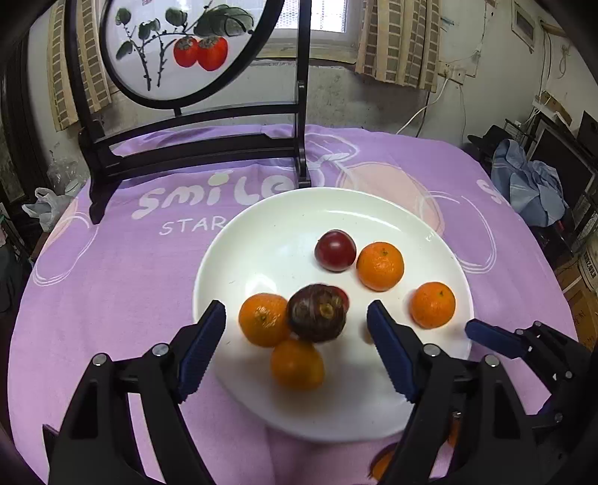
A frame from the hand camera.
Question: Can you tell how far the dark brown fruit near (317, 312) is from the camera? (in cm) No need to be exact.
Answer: approx. 14 centimeters

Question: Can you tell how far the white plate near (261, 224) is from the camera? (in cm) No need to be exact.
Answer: approx. 24 centimeters

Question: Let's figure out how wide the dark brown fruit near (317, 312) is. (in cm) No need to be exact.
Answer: approx. 4 centimeters

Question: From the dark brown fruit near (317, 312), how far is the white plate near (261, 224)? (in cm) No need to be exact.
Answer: approx. 12 centimeters

